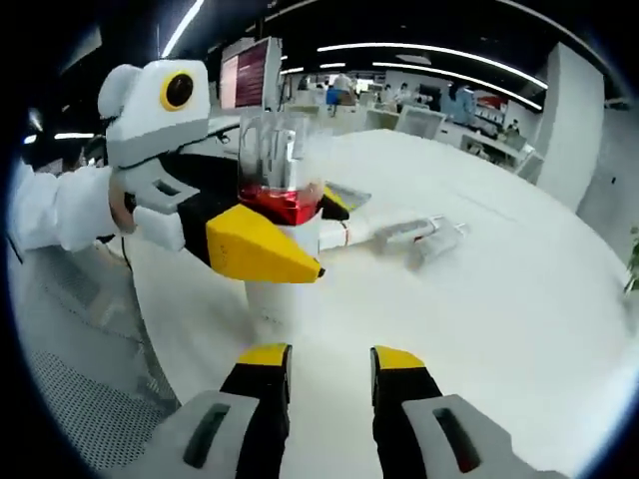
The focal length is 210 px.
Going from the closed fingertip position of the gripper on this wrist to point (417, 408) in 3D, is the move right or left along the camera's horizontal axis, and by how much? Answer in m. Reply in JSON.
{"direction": "right", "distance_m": 0.017}

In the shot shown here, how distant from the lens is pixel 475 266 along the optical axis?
242mm

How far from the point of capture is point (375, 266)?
244 millimetres

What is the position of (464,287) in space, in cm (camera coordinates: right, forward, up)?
(16.1, 21.7, -4.6)

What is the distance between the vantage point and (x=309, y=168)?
89 mm

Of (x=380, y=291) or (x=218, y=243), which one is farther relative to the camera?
(x=380, y=291)

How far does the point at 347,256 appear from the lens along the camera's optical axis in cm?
25.5

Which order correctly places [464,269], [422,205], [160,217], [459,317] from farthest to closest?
[422,205] > [464,269] > [459,317] > [160,217]

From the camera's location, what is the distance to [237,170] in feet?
0.397

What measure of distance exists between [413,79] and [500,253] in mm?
5670

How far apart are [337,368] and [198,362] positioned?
131mm

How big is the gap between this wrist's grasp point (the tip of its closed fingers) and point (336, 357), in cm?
5.3

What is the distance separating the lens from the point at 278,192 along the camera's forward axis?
8.9 centimetres

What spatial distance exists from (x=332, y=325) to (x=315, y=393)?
67 mm

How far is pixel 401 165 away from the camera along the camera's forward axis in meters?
0.521

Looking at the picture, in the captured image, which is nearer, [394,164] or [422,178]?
[422,178]

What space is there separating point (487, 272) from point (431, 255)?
0.104 m

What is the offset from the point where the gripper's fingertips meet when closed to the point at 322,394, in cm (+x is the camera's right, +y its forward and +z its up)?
(-1.8, 1.2, -6.0)

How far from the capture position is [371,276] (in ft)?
0.765

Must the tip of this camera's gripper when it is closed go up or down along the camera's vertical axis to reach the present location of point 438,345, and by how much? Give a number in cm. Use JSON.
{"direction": "down", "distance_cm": 3.6}

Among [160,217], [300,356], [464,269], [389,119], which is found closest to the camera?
[160,217]

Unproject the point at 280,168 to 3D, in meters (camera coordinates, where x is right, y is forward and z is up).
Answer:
(-0.022, 0.083, 0.035)

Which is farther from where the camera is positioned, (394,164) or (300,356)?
(394,164)

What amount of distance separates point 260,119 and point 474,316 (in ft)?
0.840

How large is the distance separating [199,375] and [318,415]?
0.112 meters

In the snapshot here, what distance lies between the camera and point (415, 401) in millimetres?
55

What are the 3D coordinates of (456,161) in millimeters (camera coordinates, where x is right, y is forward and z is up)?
(458, 628, 326)
